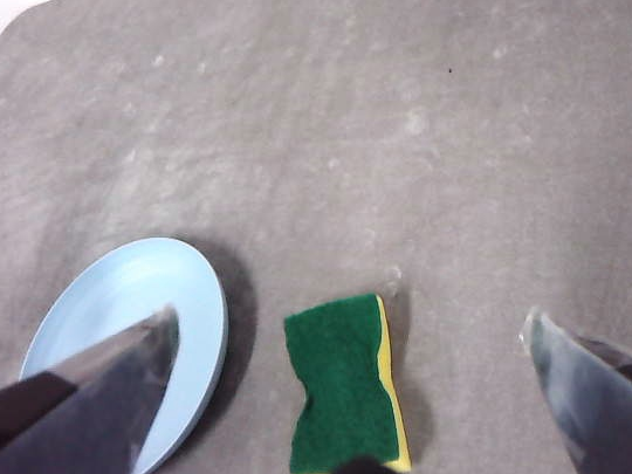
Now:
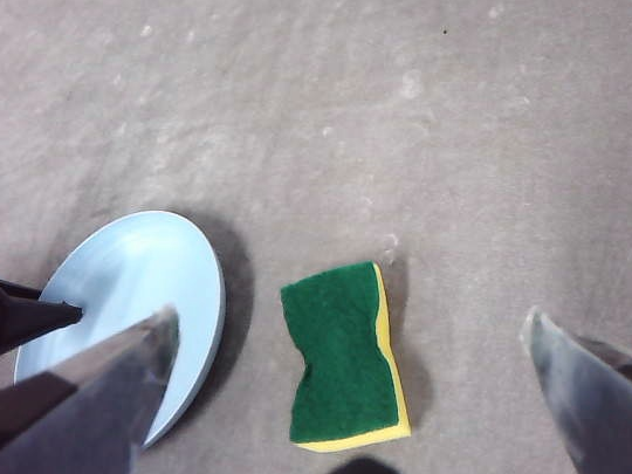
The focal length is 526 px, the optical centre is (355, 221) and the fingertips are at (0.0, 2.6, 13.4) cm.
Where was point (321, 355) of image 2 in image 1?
[322, 387]
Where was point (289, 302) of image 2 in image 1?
[292, 332]
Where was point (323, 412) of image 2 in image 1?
[323, 445]
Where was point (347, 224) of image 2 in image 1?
[350, 255]
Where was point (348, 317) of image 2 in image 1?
[350, 349]
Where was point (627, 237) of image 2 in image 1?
[628, 275]
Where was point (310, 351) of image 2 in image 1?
[312, 382]
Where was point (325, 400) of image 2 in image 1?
[326, 433]
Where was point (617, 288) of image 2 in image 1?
[617, 326]
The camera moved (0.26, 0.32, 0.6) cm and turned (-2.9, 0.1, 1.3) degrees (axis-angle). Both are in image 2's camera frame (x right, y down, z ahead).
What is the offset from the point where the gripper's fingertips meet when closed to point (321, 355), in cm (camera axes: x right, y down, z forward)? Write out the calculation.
Same point in image 1: (322, 387)
Lens distortion: small
Without the rotation = (322, 387) rotated by (2.9, -0.1, -1.3) degrees = (325, 359)
Shift in x = 325 - 321 = 4 px, too small to triangulate
Depth: about 31.4 cm
Right of the camera = (x - centre x) * depth / focal length = (321 - 355) * 31.4 / 526 = -2.0 cm
Down from the camera = (y - centre y) * depth / focal length = (355 - 221) * 31.4 / 526 = 8.0 cm
Offset = (right, down, depth) - fingertips = (-2.0, 8.0, 31.4) - (0.0, 2.6, 13.4) = (-2.0, 5.4, 18.0) cm
Would the fingertips close on that exact spot? no
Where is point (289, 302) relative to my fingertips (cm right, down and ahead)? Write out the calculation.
Same point in image 1: (292, 332)
Lens distortion: small
Without the rotation = (292, 332) rotated by (2.9, -0.1, -1.3) degrees = (294, 306)
Shift in x = 294 - 289 = 5 px, too small to triangulate
Depth: about 33.7 cm
Right of the camera = (x - centre x) * depth / focal length = (289 - 355) * 33.7 / 526 = -4.2 cm
Down from the camera = (y - centre y) * depth / focal length = (302 - 221) * 33.7 / 526 = 5.2 cm
Offset = (right, down, depth) - fingertips = (-4.2, 5.2, 33.7) - (0.0, 2.6, 13.4) = (-4.2, 2.6, 20.3) cm
Would the fingertips close on that exact spot? no
